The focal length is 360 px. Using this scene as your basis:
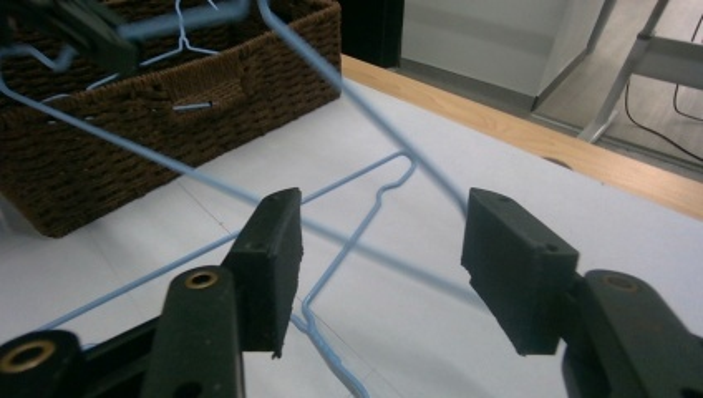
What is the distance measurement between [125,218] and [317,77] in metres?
0.272

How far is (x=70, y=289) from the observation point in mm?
289

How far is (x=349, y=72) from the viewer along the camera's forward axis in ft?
1.965

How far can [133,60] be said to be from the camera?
194 mm

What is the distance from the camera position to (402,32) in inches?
74.21

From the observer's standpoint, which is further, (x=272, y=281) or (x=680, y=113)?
(x=680, y=113)

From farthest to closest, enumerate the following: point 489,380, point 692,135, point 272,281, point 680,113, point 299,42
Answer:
1. point 680,113
2. point 692,135
3. point 299,42
4. point 489,380
5. point 272,281

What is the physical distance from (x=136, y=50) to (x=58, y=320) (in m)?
0.212

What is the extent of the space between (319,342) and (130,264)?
182 millimetres

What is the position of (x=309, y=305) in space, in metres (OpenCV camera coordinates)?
(-0.032, 0.082, 0.274)

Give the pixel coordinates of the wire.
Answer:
(390, 131)

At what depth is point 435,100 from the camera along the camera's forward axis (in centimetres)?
53.5

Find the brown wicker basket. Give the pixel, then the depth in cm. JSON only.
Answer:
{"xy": [164, 108], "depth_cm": 33.7}

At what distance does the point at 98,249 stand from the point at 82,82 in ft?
1.023

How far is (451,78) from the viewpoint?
5.884 ft

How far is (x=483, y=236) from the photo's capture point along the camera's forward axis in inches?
3.59

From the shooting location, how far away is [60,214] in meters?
0.319

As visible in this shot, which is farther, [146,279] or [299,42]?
[299,42]

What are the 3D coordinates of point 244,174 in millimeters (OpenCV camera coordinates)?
(-115, -25, 389)
